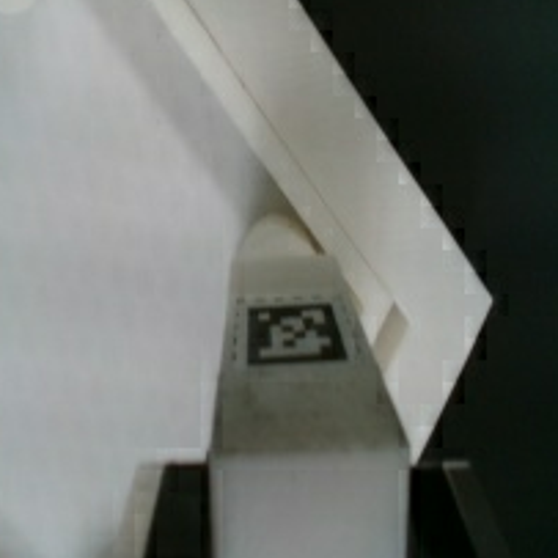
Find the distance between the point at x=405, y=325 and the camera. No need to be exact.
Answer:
Looks like 6 inches.
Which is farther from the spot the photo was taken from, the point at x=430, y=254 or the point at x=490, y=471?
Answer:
Farther: the point at x=490, y=471
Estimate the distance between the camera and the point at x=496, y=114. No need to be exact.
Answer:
6 inches from the camera.
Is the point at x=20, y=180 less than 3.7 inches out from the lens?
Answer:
nope
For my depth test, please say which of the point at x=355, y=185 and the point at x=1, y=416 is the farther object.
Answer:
The point at x=1, y=416 lies farther out.
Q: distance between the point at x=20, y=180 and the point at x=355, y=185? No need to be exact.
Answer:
5 inches or so.
